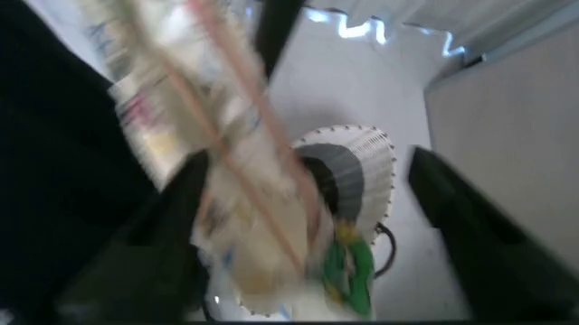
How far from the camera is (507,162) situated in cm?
100.3

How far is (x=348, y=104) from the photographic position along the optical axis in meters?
1.226

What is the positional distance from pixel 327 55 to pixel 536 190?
2.924 feet

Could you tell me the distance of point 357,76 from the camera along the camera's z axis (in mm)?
1255

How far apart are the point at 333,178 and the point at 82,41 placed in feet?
3.303

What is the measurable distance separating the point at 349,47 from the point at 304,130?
441 millimetres

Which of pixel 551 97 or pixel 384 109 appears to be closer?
pixel 551 97

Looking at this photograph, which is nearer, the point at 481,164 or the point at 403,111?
the point at 481,164

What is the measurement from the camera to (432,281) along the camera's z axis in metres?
1.193

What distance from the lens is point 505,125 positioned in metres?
1.009

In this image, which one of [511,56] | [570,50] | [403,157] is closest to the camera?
[570,50]

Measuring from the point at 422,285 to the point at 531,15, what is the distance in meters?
1.110

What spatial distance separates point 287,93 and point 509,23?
94.2 cm

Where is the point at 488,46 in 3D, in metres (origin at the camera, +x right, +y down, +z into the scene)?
(0.839, -0.488, 1.200)

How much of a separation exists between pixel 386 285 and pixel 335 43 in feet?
3.345

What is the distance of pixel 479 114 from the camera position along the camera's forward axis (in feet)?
3.591

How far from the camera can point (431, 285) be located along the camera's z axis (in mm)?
1189

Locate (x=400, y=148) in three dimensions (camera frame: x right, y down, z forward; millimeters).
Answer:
(484, -64, 1255)

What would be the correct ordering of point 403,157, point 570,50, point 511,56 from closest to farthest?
1. point 570,50
2. point 511,56
3. point 403,157

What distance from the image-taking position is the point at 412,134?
4.200 ft

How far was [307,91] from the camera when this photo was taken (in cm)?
118.6

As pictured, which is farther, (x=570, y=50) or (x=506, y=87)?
(x=506, y=87)

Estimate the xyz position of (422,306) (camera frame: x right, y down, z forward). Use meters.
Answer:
(0.542, 0.579, 1.166)
